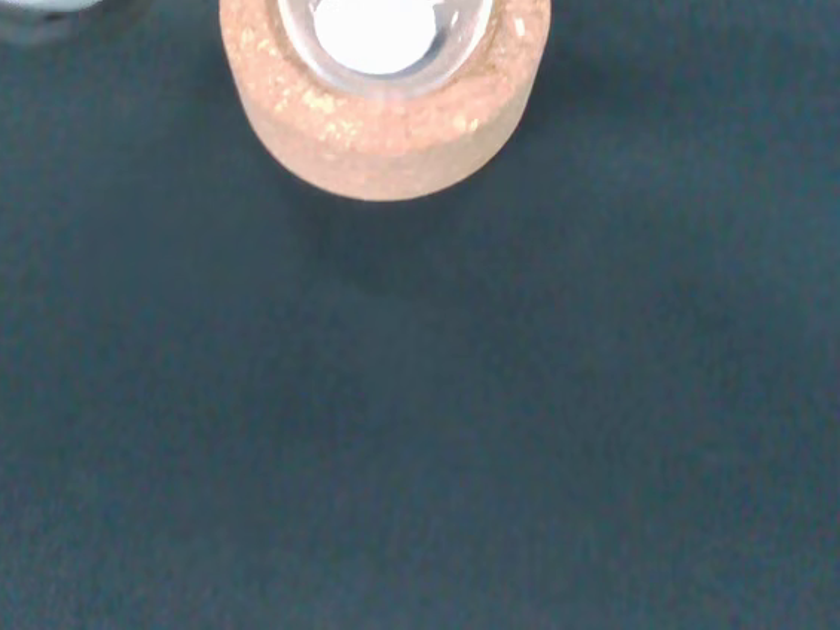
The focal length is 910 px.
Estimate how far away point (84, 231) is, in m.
0.231
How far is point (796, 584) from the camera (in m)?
0.204
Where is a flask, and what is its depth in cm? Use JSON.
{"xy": [379, 23], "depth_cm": 20.2}
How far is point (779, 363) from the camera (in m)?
0.218
